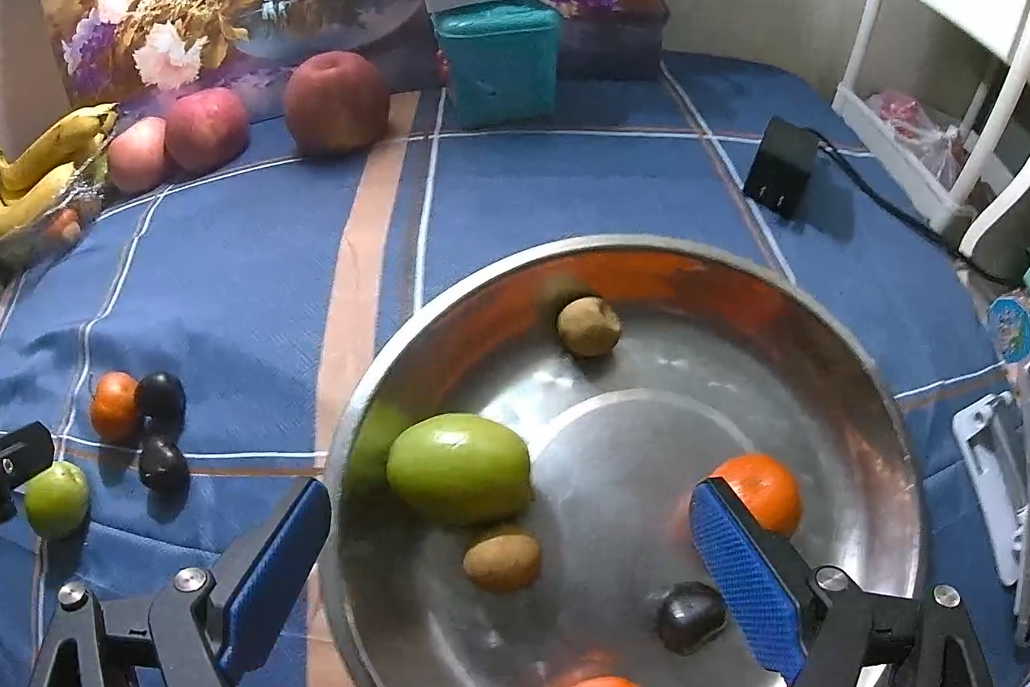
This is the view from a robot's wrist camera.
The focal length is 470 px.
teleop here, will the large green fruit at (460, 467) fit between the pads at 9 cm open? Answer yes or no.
Yes.
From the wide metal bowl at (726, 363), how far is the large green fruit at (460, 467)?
The actual distance between the wide metal bowl at (726, 363) and the large green fruit at (460, 467) is close to 13.3 cm.
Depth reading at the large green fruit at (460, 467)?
In this image, the depth of the large green fruit at (460, 467) is roughly 15.1 cm.
